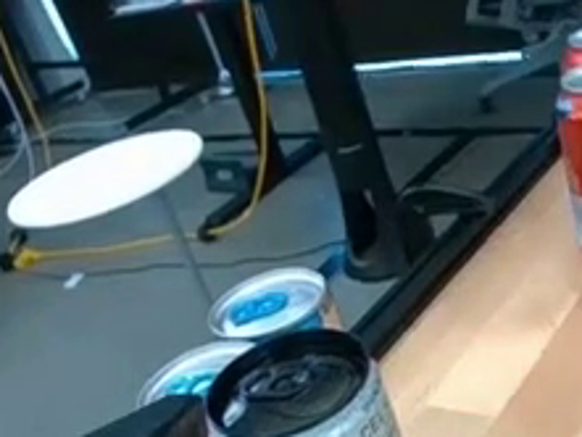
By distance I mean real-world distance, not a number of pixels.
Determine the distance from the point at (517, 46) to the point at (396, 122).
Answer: About 69.6 cm
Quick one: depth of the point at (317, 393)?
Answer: About 26.6 cm
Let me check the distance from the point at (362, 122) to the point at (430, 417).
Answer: About 235.5 cm
